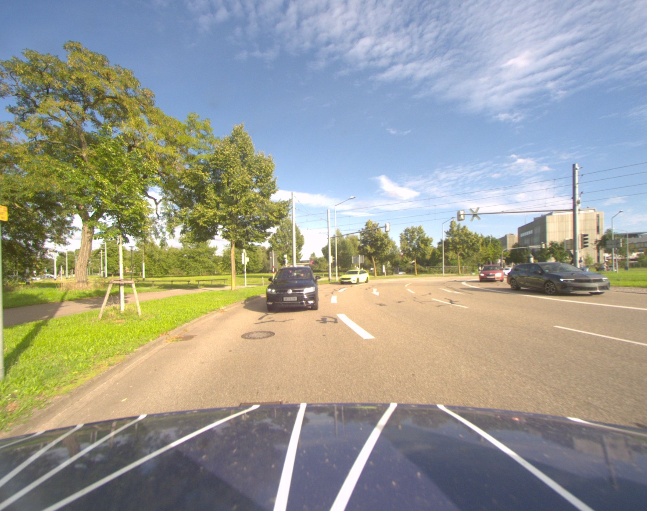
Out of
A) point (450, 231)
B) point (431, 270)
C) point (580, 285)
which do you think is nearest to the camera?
point (580, 285)

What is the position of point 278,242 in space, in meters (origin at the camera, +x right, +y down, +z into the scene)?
(-7.16, -1.94, 41.00)

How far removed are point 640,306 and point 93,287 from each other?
27726 mm

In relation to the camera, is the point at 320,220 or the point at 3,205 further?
the point at 320,220

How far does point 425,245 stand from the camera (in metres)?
47.0

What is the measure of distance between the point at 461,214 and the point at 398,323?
69.7ft

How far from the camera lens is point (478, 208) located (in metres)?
25.0

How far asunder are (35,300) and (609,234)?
10521 cm

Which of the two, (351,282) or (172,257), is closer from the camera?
(351,282)

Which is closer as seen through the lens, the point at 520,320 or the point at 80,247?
the point at 520,320

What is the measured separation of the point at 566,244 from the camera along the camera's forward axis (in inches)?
869

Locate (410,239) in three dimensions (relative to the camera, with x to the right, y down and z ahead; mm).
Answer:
(15561, -2758, 50501)

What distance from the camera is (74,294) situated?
14205mm

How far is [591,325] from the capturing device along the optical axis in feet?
23.1

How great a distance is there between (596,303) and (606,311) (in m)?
2.12

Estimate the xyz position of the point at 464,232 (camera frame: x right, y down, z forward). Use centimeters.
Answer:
(2531, -413, 5110)

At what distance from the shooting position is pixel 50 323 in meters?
7.56

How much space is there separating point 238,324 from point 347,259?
136 feet

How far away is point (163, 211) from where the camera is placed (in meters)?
17.1

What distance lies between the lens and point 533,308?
9657 millimetres

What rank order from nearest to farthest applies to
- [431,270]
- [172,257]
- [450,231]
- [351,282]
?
[351,282]
[450,231]
[172,257]
[431,270]

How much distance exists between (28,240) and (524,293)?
32653mm

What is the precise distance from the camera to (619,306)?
9733 mm
